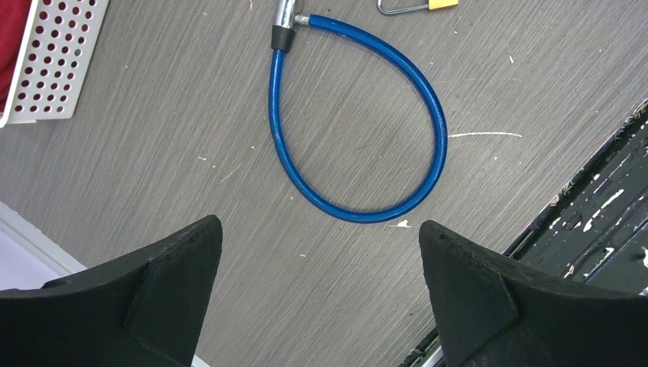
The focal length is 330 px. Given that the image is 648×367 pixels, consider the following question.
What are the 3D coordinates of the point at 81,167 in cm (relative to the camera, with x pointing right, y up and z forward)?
(-32.5, 2.5, 43.9)

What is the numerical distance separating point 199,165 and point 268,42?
16.4 centimetres

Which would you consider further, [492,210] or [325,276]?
[325,276]

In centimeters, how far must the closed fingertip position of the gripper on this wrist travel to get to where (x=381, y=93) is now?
22.8

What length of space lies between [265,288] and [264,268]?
0.026 m

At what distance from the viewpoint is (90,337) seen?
0.214ft

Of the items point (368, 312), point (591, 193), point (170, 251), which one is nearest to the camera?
point (170, 251)

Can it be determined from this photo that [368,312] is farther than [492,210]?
Yes

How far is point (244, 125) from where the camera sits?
377mm

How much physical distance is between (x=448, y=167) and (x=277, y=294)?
0.818ft

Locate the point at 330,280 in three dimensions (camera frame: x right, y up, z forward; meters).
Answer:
(0.008, -0.111, 0.388)

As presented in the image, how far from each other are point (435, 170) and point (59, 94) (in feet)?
1.449

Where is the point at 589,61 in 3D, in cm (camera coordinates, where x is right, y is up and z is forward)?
(24.0, 11.2, 29.5)

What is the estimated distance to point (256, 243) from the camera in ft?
1.314

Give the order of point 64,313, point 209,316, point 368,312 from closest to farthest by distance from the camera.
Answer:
point 64,313 < point 368,312 < point 209,316

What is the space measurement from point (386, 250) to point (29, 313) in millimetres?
340

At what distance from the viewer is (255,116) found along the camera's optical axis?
0.373 metres

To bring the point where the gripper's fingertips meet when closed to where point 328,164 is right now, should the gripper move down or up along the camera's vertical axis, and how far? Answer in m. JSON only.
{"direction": "up", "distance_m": 0.041}

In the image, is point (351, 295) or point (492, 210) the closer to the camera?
point (492, 210)

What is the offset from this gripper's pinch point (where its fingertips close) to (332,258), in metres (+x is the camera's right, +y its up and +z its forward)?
(0.013, -0.067, 0.233)

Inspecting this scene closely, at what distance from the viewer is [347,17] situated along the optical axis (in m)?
0.333

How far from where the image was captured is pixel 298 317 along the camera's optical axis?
40.6 cm

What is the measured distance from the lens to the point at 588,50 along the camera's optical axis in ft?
0.963

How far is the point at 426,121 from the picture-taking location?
0.334 meters

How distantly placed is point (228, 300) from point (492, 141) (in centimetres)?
36.1

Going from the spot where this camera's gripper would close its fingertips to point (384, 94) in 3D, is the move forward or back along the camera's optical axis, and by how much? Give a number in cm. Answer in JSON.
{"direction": "forward", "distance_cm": 18.9}

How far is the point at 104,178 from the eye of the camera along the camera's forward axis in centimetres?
43.3
